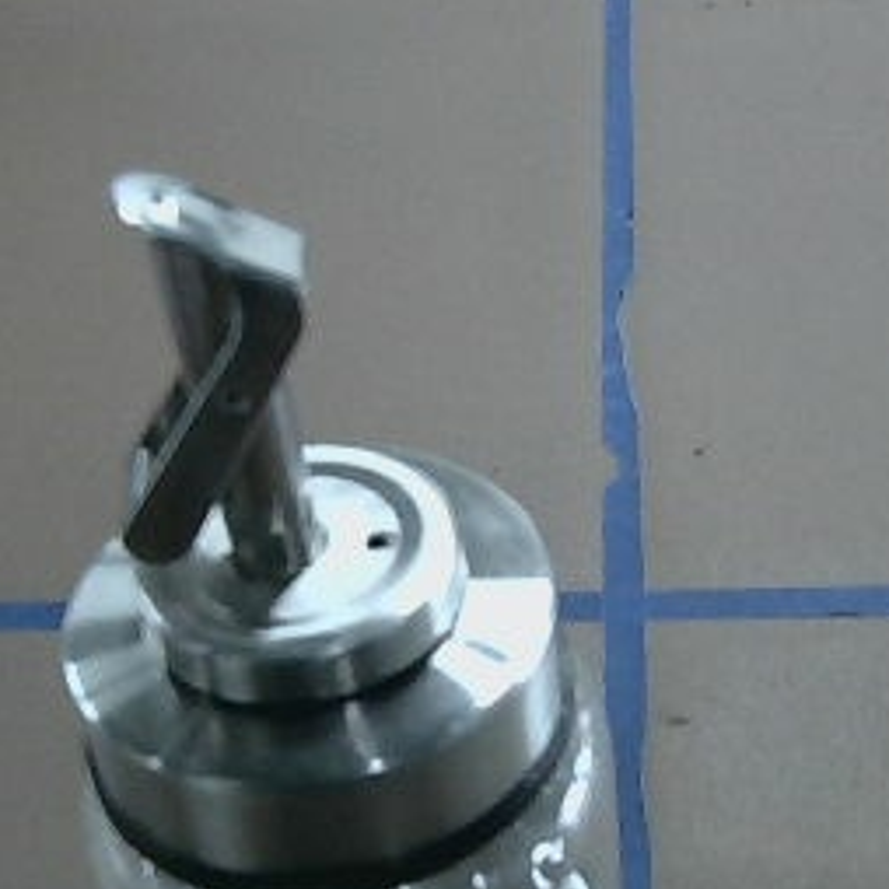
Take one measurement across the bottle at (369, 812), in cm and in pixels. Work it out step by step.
Actual span ~ 5.7 cm
Edge pixels: (94, 851), (607, 779)
Apparent span = sqrt((607 - 94)**2 + (851 - 779)**2) = 518 px
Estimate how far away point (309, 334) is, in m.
0.484
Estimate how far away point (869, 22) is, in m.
0.601
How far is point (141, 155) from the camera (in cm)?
56.4
